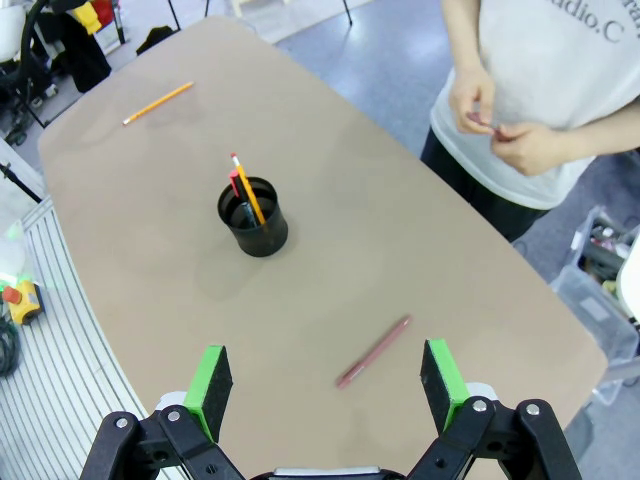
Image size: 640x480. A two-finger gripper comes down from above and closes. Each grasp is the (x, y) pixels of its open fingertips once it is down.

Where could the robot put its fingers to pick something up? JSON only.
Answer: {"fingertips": [[225, 182], [257, 180]]}

